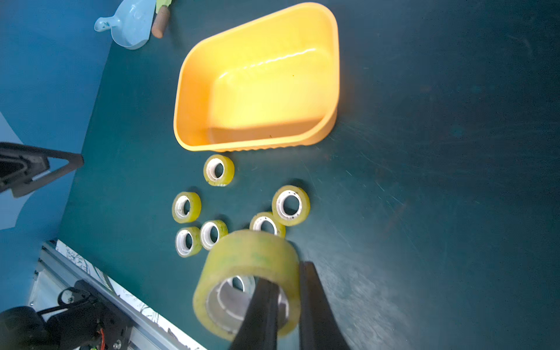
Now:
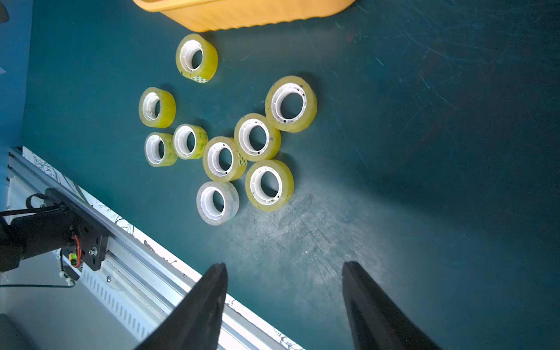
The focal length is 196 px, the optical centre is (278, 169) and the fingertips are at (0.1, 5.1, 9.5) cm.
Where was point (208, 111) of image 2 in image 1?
[228, 207]
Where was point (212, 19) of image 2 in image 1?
[231, 148]
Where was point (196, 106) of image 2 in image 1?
[218, 203]
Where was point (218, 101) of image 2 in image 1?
[235, 200]
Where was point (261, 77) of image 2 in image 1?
[267, 182]
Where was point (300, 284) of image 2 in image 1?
out of view
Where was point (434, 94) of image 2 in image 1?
[388, 195]
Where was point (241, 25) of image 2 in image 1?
[250, 149]
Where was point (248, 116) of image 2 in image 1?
[260, 214]
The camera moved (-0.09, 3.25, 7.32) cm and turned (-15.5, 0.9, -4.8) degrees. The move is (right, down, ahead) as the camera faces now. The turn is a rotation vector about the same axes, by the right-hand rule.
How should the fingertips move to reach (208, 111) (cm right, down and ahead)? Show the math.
Same point in image 1: (228, 207)
Lens distortion: small, but non-square pixels can throw off triangulation
Estimated depth ~ 24.3 cm
Right of the camera ~ -8.6 cm
Down from the camera ~ -6.7 cm
Offset = (right, down, depth) - fingertips = (-8.6, -6.7, 24.3) - (0.1, 5.1, 9.5) = (-8.7, -11.8, 14.8) cm
Between the fingers? no
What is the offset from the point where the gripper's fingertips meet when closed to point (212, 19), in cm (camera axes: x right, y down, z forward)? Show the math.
Same point in image 1: (231, 148)
Lens distortion: small, but non-square pixels can throw off triangulation
Estimated depth ~ 20.5 cm
Right of the camera ~ -6.9 cm
Down from the camera ~ -14.6 cm
Offset = (right, down, depth) - fingertips = (-6.9, -14.6, 20.5) - (0.1, 5.1, 9.5) = (-7.0, -19.7, 11.0) cm
Between the fingers? no
